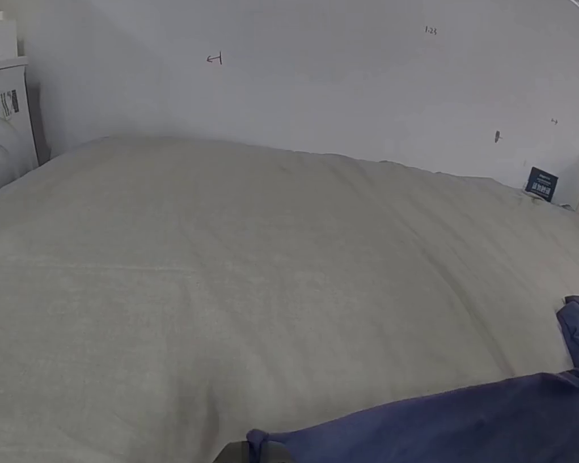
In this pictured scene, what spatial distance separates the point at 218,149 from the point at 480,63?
910mm

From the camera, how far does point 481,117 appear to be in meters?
0.991

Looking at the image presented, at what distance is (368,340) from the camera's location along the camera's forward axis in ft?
0.928

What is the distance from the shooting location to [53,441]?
148 millimetres

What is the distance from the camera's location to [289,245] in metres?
0.414

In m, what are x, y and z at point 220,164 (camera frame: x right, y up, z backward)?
(-0.151, 0.156, -0.711)

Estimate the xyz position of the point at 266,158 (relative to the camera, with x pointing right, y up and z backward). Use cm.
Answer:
(-5.4, 18.6, -80.5)

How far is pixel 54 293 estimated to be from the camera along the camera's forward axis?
10.92 inches

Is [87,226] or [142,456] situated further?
[87,226]

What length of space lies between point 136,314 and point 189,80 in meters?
0.859

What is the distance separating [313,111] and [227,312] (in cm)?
83.6

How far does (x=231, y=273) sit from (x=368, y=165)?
653mm

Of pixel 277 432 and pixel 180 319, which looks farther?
pixel 180 319

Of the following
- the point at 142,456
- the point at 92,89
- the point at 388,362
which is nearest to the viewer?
the point at 142,456

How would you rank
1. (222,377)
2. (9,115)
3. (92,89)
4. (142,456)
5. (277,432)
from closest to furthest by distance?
(142,456), (277,432), (222,377), (9,115), (92,89)

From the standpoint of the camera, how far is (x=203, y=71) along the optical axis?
0.904m

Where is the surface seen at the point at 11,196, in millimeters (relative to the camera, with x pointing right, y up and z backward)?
(-551, 106, -493)

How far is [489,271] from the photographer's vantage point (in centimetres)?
43.9

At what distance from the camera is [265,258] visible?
0.380 meters

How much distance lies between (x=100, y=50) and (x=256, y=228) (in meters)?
0.893

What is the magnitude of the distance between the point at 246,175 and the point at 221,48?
509mm

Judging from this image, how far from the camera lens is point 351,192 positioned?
2.083 feet
